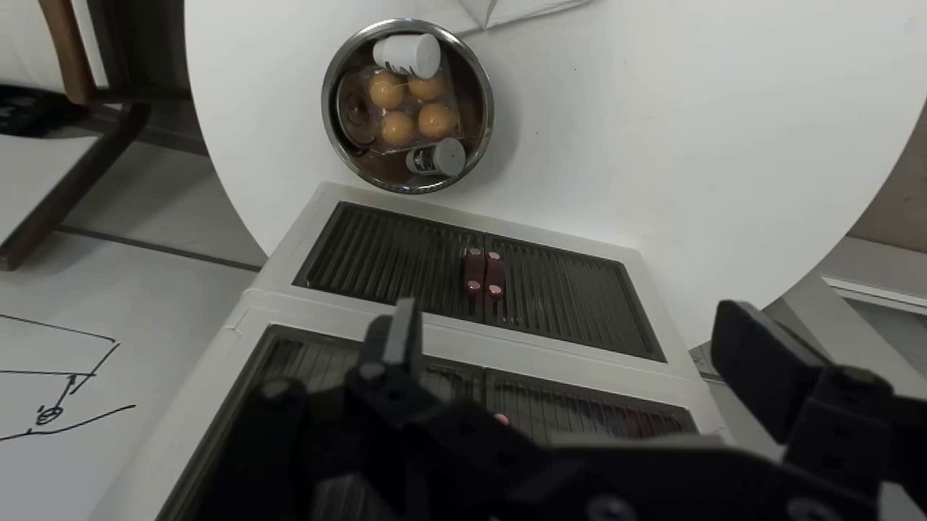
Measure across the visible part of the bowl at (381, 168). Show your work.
Physical size ≈ 19.9 cm
Edges: (322, 106), (493, 106)
Size in the image = 493 − 322 = 171 px
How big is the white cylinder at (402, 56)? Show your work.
Physical size ≈ 7.7 cm
Edges: (373, 56), (440, 56)
Size in the image = 440 − 373 = 67 px
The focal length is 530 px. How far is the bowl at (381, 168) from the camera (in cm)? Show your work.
Depth = focal length × physical size / size in the image = 530 × 19.9 / 171 = 61.7 cm
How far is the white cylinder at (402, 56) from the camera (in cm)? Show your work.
Depth = focal length × physical size / size in the image = 530 × 7.7 / 67 = 60.9 cm
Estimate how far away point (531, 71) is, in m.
0.650
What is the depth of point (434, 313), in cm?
54.4
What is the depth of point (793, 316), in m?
1.070
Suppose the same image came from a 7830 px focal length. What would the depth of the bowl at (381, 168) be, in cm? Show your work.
Depth = focal length × physical size / size in the image = 7830 × 19.9 / 171 = 911.2 cm
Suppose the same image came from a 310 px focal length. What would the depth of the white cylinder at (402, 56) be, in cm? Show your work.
Depth = focal length × physical size / size in the image = 310 × 7.7 / 67 = 35.6 cm
